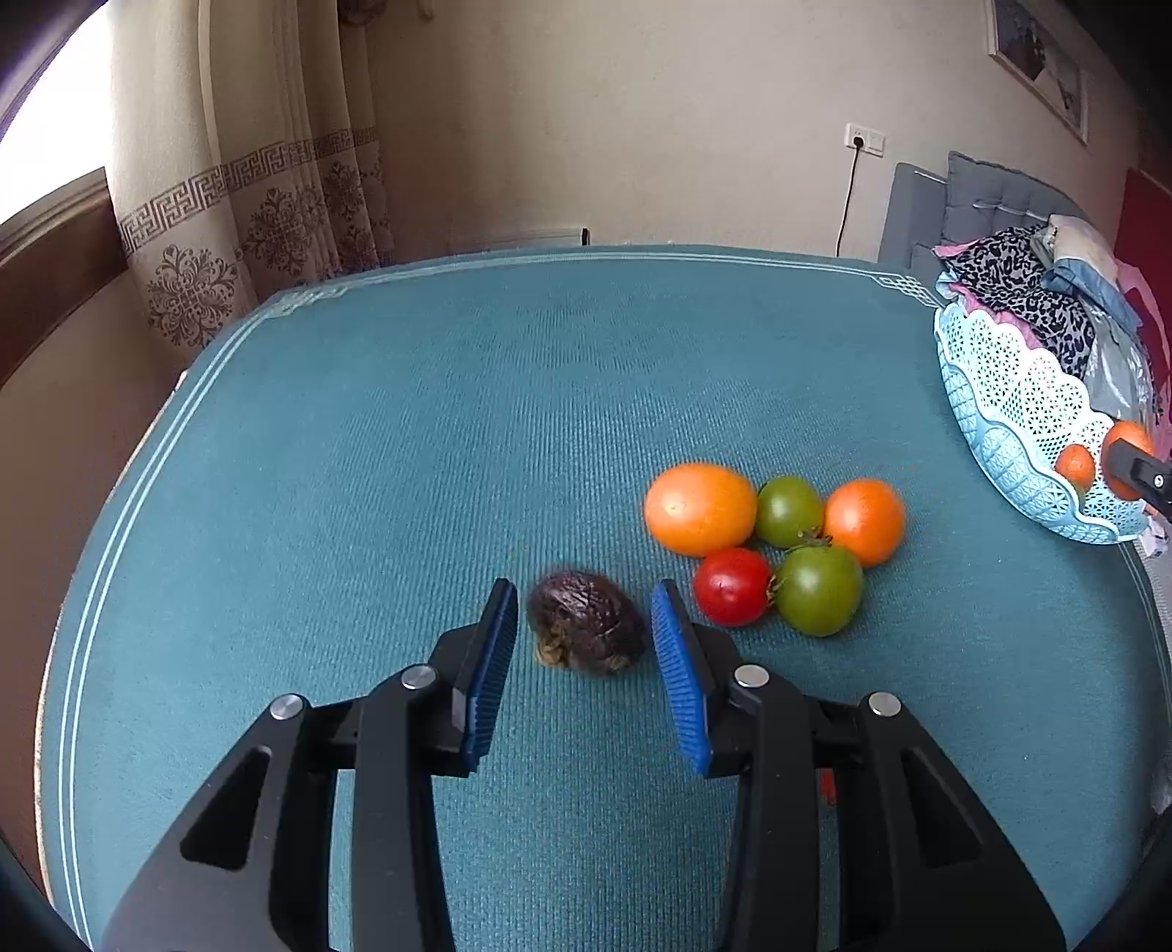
Mirror the photo across its vertical centre line. From the large green tomato @ x=820, y=580, which way is the dark brown fruit @ x=587, y=626 now, right or left?
Right
With pixel columns counted from the left edge, is the large green tomato @ x=820, y=580's column minus the centre column positive or negative?
Positive
